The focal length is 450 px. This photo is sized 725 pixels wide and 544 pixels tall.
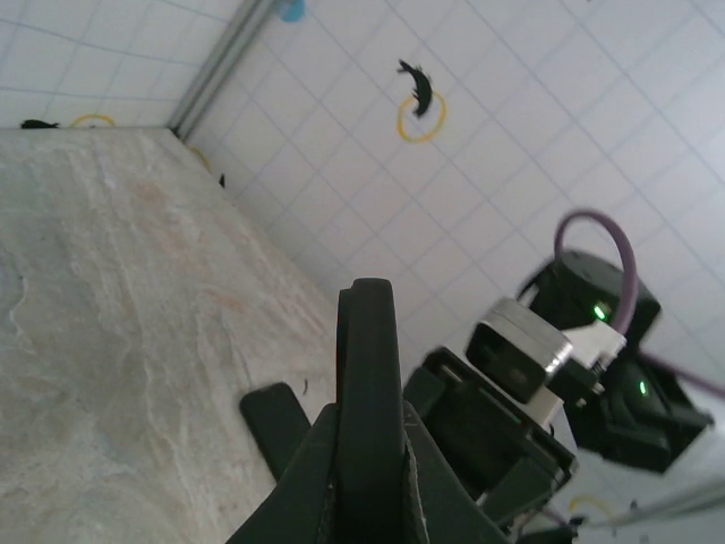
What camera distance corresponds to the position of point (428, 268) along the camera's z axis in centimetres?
73.2

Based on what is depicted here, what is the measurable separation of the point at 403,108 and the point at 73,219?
0.46 metres

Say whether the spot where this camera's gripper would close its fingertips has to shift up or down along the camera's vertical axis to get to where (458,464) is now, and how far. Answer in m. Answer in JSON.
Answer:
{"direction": "down", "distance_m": 0.075}

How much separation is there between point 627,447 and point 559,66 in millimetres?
499

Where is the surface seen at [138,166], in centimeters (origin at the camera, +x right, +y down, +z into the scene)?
(-30.5, -14.8, 60.5)

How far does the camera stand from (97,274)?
45.0 centimetres

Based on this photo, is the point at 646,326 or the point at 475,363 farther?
the point at 646,326

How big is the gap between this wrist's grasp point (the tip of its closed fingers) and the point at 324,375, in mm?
515

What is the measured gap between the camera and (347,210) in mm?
742

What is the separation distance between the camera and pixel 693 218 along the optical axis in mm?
600

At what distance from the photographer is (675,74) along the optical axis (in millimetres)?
556

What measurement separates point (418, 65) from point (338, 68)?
4.85 inches

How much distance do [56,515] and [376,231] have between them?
0.55 metres

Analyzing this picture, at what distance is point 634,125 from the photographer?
0.59m

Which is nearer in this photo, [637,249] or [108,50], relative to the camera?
[108,50]

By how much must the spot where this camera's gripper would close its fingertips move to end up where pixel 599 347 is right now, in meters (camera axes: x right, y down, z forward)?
(0.114, 0.002, 0.117)

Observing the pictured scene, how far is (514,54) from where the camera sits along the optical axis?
601 millimetres

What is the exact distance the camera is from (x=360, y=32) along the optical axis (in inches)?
25.52

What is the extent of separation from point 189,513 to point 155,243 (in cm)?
31.0

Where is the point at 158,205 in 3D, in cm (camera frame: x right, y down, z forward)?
(-26.8, -9.0, 58.2)

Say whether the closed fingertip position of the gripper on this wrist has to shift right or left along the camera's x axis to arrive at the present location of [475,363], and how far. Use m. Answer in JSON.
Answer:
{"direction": "right", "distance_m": 0.060}

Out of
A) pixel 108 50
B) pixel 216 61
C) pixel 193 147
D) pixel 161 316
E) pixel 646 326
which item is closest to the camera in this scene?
pixel 646 326

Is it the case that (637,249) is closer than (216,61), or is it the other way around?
(637,249)

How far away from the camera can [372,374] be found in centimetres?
8.5

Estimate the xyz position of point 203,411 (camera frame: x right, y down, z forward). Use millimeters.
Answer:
(-156, 136, 436)

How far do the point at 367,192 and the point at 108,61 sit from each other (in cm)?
39.3

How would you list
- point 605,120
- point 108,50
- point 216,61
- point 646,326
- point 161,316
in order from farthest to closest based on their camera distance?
point 216,61 → point 605,120 → point 108,50 → point 161,316 → point 646,326
